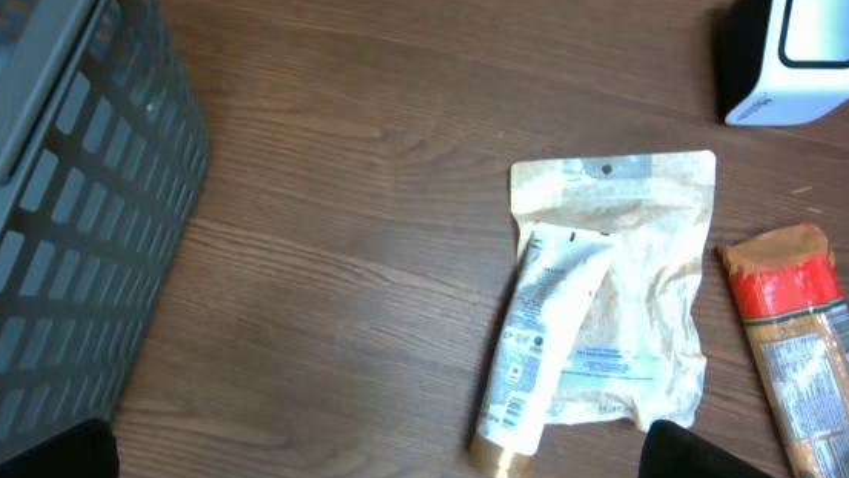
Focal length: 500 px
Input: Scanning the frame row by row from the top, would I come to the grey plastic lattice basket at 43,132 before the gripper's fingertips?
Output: Yes.
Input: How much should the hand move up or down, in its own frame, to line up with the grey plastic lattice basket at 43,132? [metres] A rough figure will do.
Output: Move the gripper 0.04m up.
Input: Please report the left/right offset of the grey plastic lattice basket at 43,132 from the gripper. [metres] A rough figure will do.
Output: Should be 0.13m to the left.
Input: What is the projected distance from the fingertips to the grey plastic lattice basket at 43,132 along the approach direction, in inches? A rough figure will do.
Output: About 5in.
